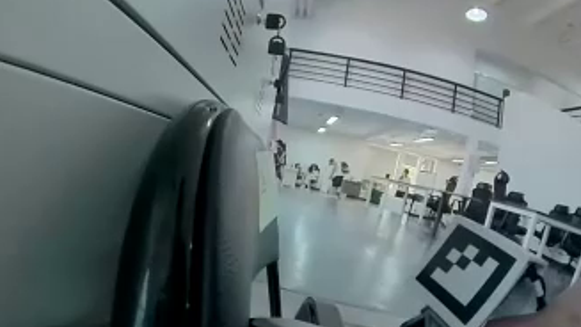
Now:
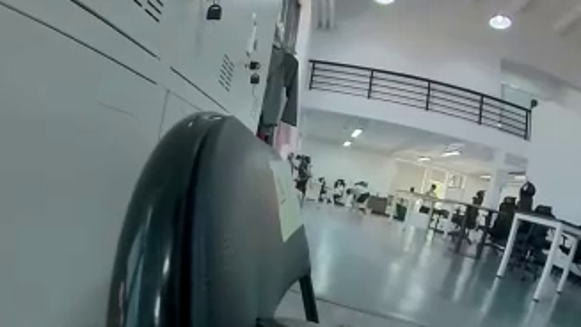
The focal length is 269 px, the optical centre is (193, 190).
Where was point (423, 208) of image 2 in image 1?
[398, 193]
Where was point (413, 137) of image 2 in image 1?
[387, 124]
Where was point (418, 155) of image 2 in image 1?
[391, 140]
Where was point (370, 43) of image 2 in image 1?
[346, 31]
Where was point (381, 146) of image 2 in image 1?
[354, 132]
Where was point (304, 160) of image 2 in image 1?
[279, 145]
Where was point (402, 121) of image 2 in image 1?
[377, 109]
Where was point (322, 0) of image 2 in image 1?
out of view
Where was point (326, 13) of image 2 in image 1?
[303, 1]
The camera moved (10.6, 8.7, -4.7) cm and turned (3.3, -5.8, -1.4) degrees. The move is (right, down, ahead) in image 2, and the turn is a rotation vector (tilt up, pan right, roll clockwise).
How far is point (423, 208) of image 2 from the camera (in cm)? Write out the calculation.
Match in image 1: (398, 193)
Lens distortion: too large to triangulate
Depth by eye ~ 495.5 cm
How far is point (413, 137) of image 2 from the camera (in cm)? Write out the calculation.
Match in image 1: (387, 124)
Lens distortion: too large to triangulate
Depth by eye ~ 581.0 cm
